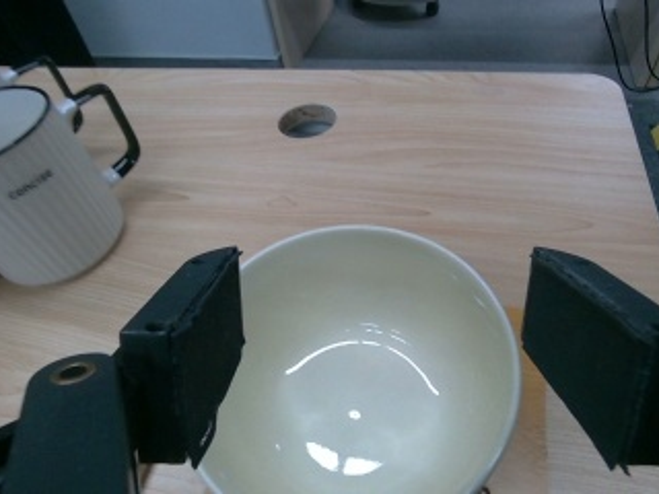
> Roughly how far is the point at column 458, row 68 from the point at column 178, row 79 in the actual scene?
Between the point at column 458, row 68 and the point at column 178, row 79, the distance is 124.8 cm.
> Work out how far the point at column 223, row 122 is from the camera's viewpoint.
Relative to the camera, the point at column 223, row 122 sits at a depth of 39.5 cm.
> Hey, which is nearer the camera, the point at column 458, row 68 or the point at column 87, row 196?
Between the point at column 87, row 196 and the point at column 458, row 68, the nearer to the camera turns out to be the point at column 87, row 196.
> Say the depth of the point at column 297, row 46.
Measured from the camera, the point at column 297, row 46 is 162.8 cm away.
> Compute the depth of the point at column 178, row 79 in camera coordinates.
The depth of the point at column 178, row 79 is 46.0 cm.
